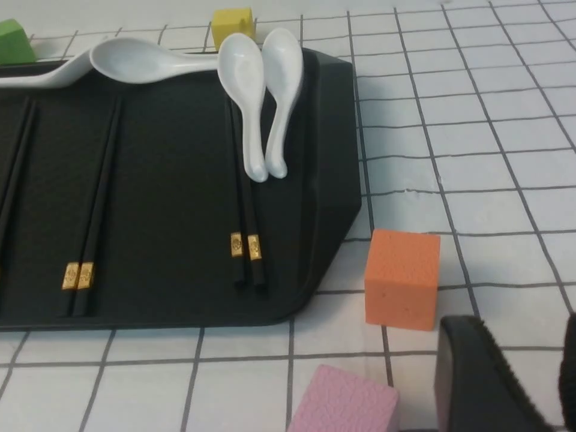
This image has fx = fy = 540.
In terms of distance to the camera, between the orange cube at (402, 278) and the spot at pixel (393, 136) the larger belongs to the spot at pixel (393, 136).
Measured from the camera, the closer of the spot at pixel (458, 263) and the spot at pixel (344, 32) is the spot at pixel (458, 263).
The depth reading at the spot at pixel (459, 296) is 29cm.
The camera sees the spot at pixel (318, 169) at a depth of 35cm.
